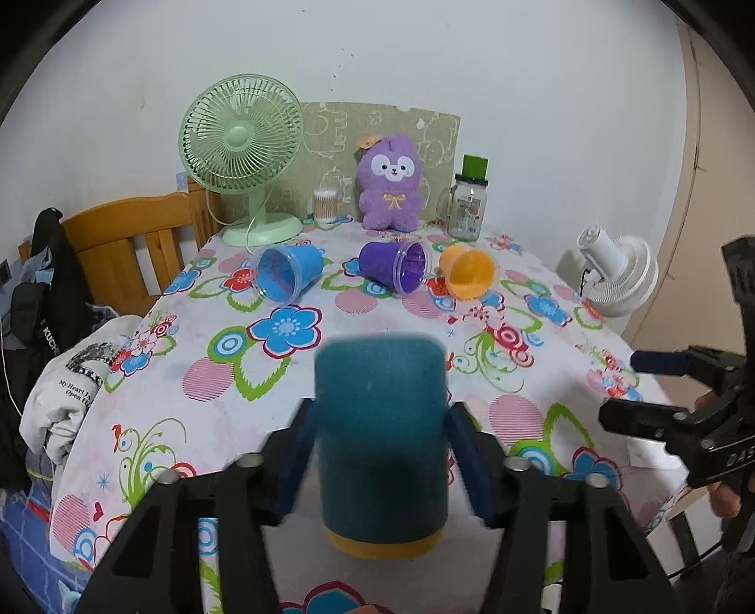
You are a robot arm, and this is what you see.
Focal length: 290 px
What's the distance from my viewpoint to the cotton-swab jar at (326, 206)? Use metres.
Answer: It's 0.604 m away.
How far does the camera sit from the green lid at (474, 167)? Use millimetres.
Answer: It's about 505 mm away.
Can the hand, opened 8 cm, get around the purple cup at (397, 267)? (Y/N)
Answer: Y
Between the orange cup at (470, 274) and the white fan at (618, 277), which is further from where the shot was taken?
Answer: The white fan, it's more distant.
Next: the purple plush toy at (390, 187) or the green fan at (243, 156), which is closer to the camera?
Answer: Looks like the green fan.
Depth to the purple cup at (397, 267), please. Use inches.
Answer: The purple cup at (397, 267) sits about 13.6 in away.
